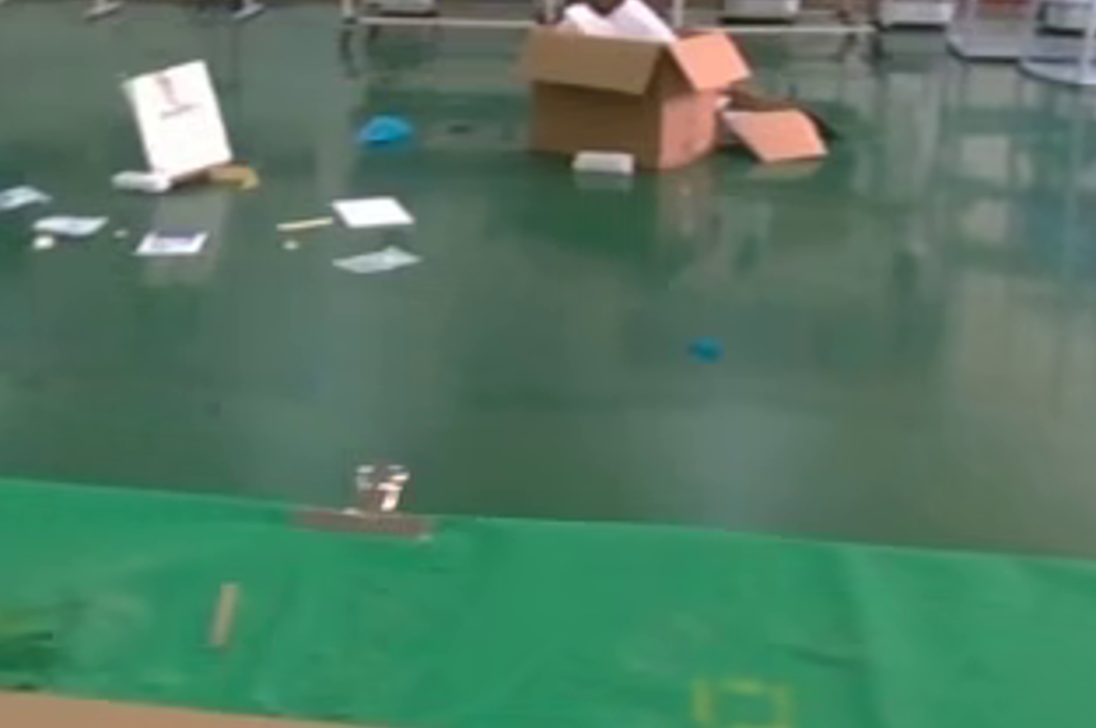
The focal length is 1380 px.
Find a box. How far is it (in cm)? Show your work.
Pixel: (604, 92)
Opposite edges: (532, 97), (714, 102)
Apparent size = sqrt((714 - 532)^2 + (102 - 97)^2) = 182 px
Real size ≈ 57.3 cm
Depth = focal length * real size / apparent size = 1380 * 57.3 / 182 = 434.5 cm
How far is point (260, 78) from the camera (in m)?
5.696
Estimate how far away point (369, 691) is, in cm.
58.9
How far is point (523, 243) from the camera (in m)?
3.856
